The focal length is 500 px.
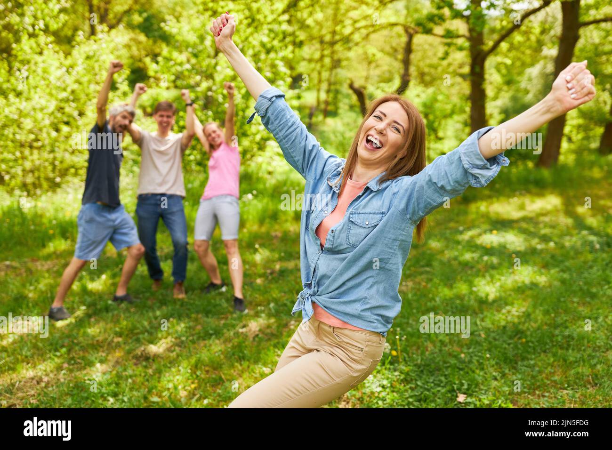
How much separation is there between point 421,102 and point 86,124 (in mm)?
8448

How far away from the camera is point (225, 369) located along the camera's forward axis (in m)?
4.37

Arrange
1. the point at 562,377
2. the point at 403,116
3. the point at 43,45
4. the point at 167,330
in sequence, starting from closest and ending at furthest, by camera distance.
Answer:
the point at 403,116
the point at 562,377
the point at 167,330
the point at 43,45

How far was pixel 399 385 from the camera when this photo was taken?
4.10 metres

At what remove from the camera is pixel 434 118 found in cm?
1304

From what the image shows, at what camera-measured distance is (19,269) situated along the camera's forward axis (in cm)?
703

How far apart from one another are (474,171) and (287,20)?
12.6 meters

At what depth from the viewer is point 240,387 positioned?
4133 mm

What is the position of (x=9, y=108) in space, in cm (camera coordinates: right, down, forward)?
(-657, -258, 1113)

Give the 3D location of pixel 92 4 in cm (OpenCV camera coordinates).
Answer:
(-888, -921, 2094)

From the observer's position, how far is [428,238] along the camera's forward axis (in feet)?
27.3

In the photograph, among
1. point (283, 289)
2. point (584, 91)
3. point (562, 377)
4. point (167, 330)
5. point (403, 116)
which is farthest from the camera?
point (283, 289)

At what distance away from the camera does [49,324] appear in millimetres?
5328

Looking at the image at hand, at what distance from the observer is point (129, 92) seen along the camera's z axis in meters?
14.0

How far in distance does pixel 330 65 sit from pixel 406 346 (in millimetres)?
21253

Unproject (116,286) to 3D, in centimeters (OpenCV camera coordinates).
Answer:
(-240, 79, 639)

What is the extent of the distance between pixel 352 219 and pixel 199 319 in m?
3.69

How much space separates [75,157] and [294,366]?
39.1ft

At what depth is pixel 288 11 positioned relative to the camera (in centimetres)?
1330

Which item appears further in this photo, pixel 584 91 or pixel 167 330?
pixel 167 330

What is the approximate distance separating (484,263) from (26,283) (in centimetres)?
606

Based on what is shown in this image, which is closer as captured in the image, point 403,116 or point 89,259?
point 403,116

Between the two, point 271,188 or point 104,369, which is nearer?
point 104,369
